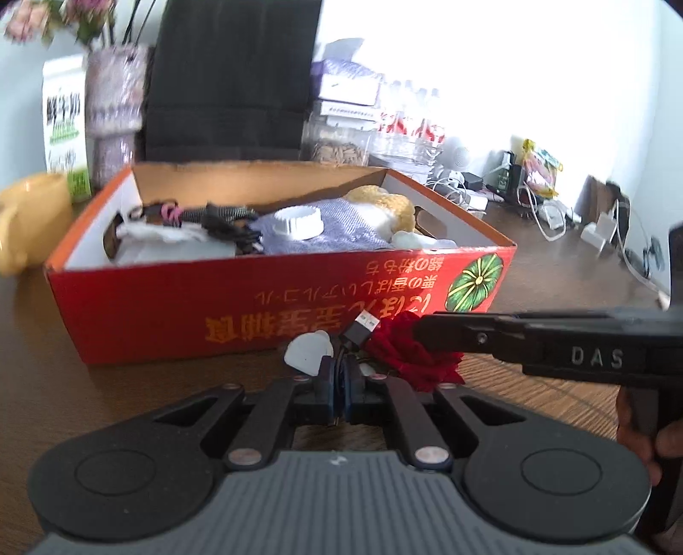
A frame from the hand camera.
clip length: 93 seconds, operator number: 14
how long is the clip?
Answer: the clip is 93 seconds long.
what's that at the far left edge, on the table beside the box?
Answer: a yellow mug
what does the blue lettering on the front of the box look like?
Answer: the lettering is gold, not blue
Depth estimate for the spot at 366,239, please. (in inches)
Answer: 9.6
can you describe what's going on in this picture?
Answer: a black gripper is pointed at a dark wooden table, where an open carton full of odds and ends sits. behind it are flowers in a vase, some water bottles and a tangle of chargers and cables. a hand is visible at the right edge.
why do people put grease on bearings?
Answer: it cuts friction and wear so the parts turn smoothly.
